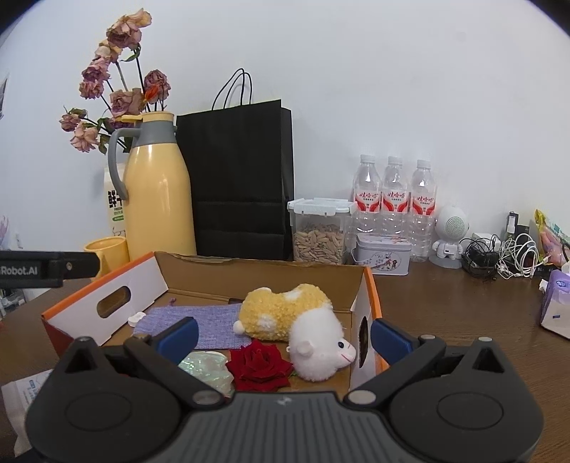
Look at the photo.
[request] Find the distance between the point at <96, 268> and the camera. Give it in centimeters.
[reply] 16.2 centimeters
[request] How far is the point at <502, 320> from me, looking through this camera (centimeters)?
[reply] 30.0 centimeters
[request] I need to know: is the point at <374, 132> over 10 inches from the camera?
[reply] yes
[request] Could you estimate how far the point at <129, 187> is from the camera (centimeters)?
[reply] 39.2 centimeters
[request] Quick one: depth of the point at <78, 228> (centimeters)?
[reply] 79.8 centimeters
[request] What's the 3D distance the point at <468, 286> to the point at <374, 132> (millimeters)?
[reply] 385 millimeters
